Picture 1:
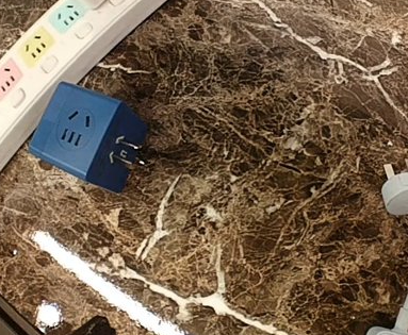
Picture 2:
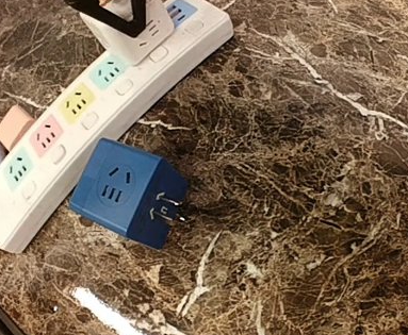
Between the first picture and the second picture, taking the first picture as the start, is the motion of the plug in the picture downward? yes
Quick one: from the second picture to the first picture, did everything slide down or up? up
